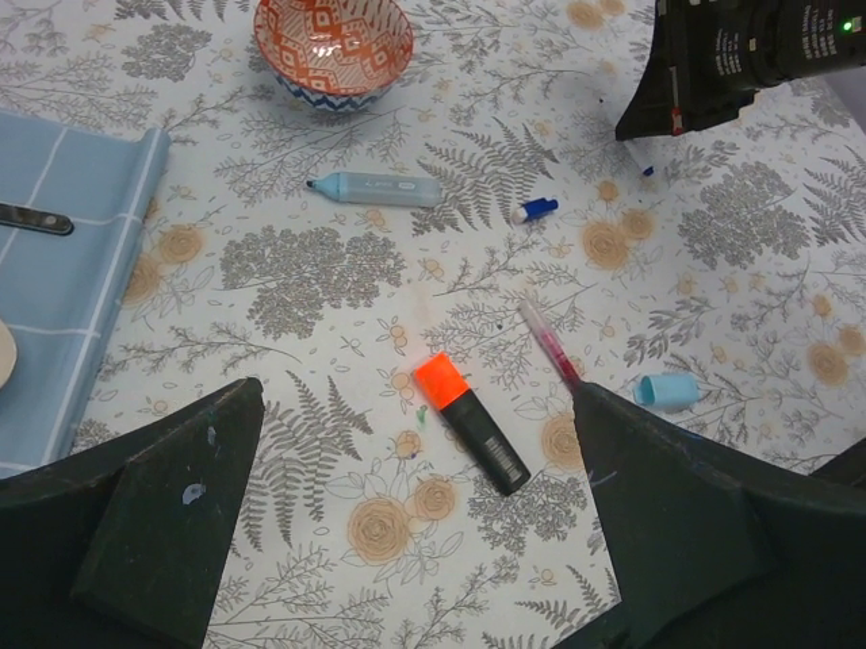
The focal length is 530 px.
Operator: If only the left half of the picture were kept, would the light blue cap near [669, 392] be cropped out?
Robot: yes
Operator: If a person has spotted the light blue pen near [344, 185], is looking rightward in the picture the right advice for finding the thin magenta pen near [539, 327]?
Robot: yes
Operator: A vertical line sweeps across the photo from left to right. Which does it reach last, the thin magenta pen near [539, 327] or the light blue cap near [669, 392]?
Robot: the light blue cap
